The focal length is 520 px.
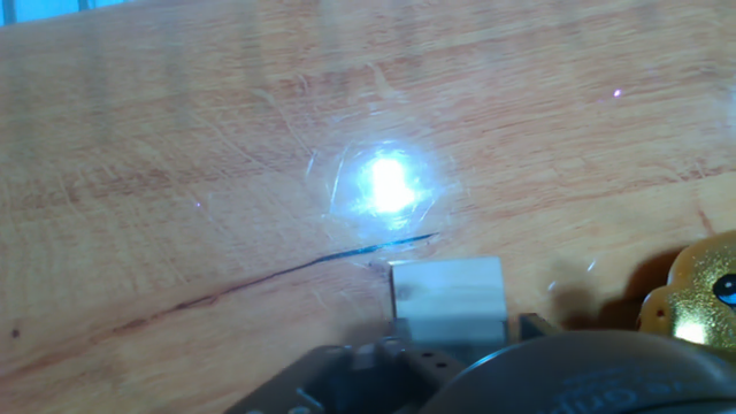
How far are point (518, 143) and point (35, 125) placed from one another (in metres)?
0.273

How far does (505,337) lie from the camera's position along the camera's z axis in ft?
0.777

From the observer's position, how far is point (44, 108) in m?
0.296

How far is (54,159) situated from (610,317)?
320 mm

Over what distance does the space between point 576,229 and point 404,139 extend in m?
0.108

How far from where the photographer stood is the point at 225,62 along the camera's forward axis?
11.77 inches

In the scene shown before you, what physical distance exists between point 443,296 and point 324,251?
80 millimetres

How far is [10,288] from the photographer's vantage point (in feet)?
0.938

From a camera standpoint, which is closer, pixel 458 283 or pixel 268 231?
pixel 458 283

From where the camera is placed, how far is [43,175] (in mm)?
292

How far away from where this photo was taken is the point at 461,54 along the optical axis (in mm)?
299

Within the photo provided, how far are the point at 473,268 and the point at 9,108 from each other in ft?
0.895

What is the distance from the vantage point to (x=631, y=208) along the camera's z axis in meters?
0.291

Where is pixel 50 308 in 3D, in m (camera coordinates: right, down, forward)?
(-0.178, 0.054, 0.285)

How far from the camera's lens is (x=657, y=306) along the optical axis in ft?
0.730

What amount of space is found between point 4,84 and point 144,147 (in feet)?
0.297

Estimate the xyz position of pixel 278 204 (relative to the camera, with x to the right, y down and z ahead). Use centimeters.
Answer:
(-5.4, -0.3, 29.1)

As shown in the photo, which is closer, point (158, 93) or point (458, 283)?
point (458, 283)

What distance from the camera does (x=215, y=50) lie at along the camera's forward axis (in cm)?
30.0

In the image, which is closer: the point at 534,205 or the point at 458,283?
the point at 458,283

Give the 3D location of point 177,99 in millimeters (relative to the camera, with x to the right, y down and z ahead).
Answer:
(-112, -62, 297)
